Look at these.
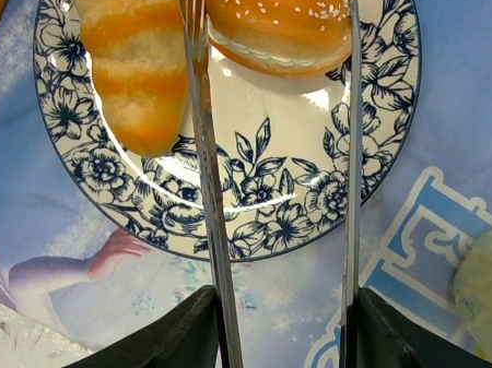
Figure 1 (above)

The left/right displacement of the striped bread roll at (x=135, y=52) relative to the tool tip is 8 centimetres to the left.
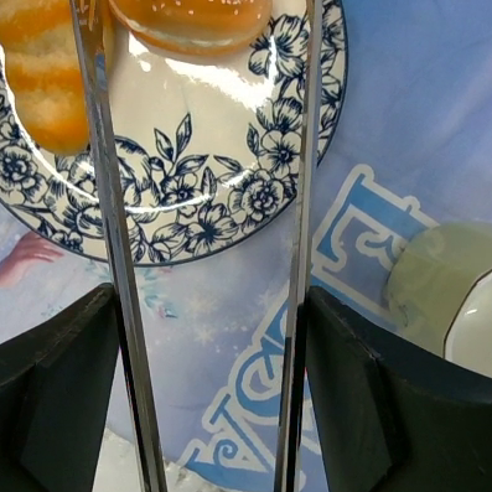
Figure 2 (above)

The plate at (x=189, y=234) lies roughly 13 centimetres from the fingertips.
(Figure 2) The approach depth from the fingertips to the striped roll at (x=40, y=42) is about 14 centimetres.
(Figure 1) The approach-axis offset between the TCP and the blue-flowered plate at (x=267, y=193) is 11 centimetres.
